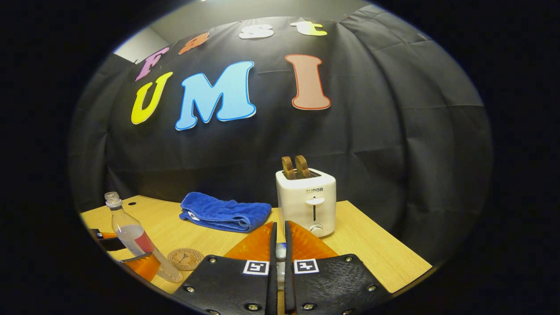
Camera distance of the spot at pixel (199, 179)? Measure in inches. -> 19.7 in
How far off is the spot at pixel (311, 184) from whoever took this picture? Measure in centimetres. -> 26.7 cm
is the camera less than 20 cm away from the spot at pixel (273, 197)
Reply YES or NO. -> NO
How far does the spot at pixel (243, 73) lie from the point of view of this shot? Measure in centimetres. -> 47.8 cm
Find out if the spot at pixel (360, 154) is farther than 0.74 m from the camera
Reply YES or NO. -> NO
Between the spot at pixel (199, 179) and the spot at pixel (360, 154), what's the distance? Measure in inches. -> 25.8 in
